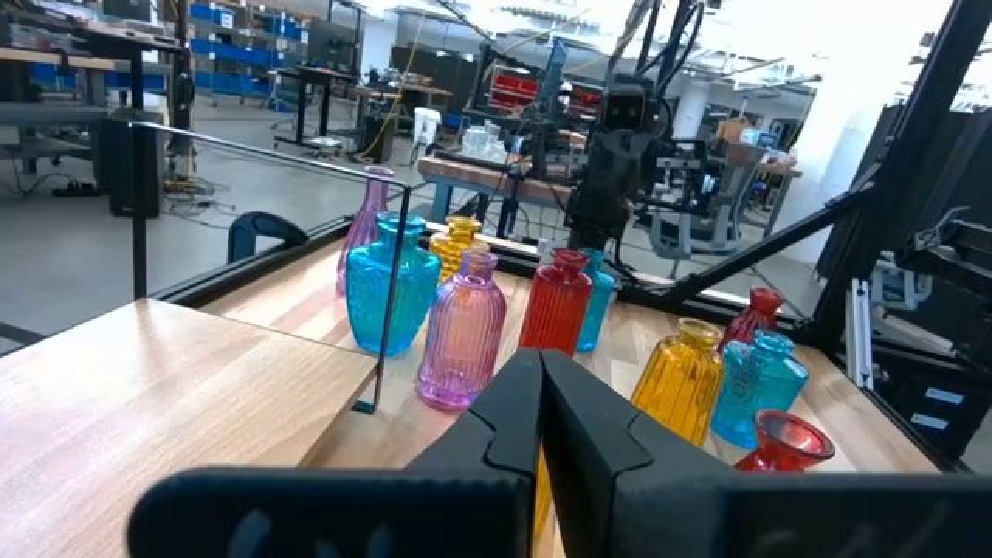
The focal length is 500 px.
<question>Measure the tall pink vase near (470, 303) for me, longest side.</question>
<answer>That's around 12.9 centimetres.</answer>
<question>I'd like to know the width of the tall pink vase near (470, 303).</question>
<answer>Around 5.7 centimetres across.</answer>
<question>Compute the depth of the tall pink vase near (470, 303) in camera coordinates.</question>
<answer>Depth: 39.2 centimetres.</answer>
